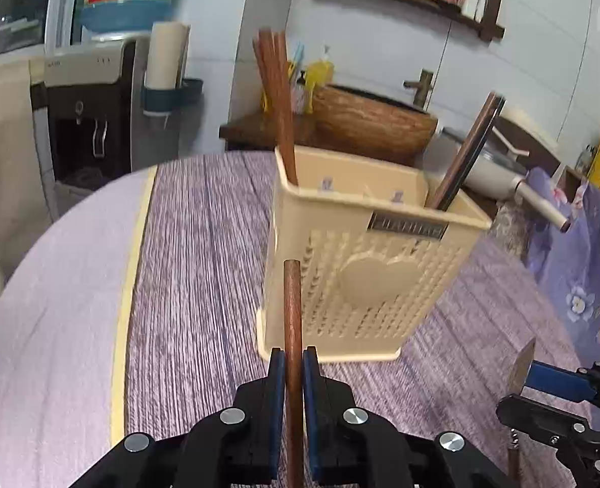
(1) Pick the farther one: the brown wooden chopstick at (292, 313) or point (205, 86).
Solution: Point (205, 86).
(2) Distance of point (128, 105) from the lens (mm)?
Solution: 593 mm.
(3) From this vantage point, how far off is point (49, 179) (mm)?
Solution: 699 mm.
